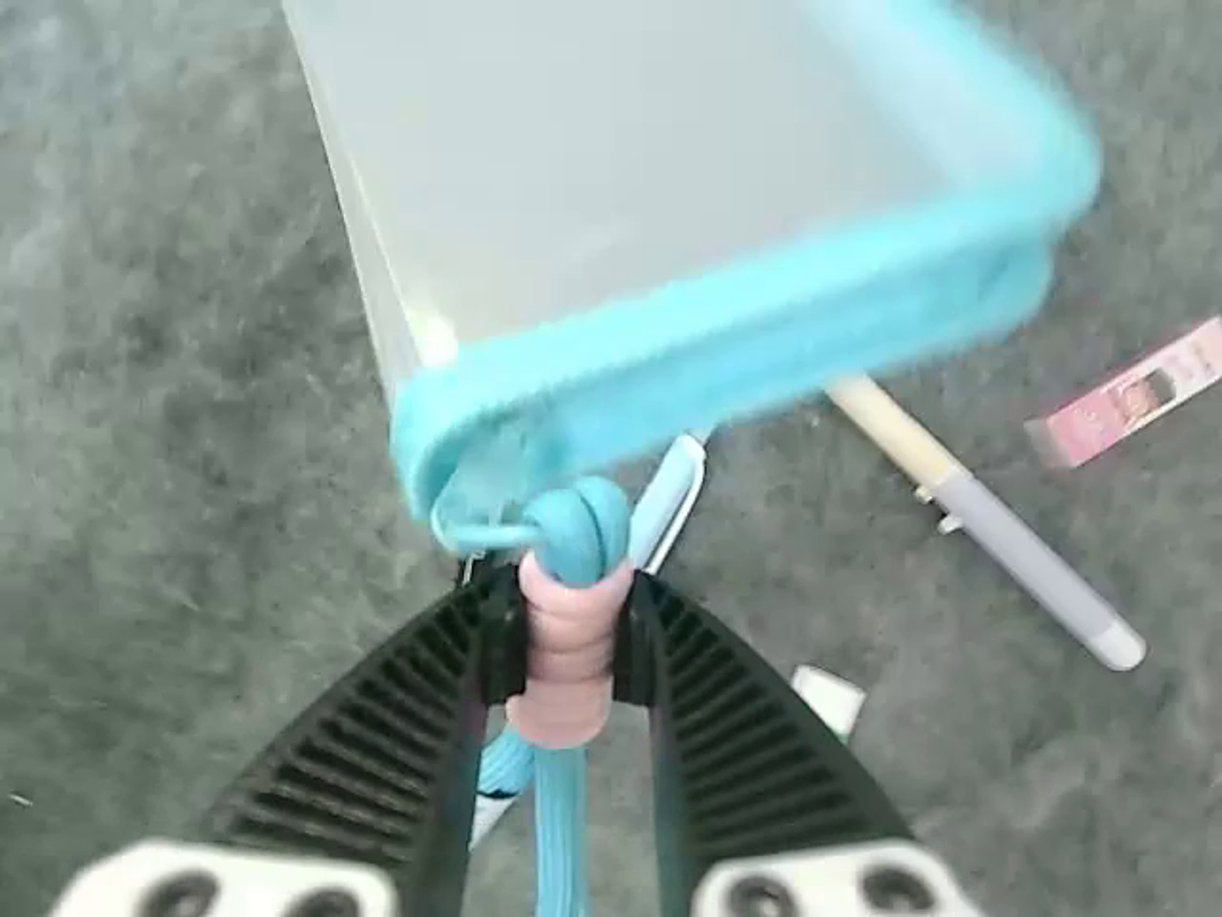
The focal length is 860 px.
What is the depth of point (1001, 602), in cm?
25.8
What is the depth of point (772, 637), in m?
0.254
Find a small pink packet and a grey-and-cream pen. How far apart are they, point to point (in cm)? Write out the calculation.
Small pink packet: at (1127, 392), depth ≈ 24.9 cm
Grey-and-cream pen: at (984, 526), depth ≈ 25.1 cm
Offset across the image ≈ 5.6 cm
Depth offset = 25.1 - 24.9 = 0.2 cm
Straight-line distance = sqrt(offset across the image^2 + depth offset^2) = sqrt(5.6^2 + 0.2^2) = 5.6 cm
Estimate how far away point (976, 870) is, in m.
0.254
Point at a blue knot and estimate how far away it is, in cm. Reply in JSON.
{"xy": [571, 526], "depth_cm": 11.6}
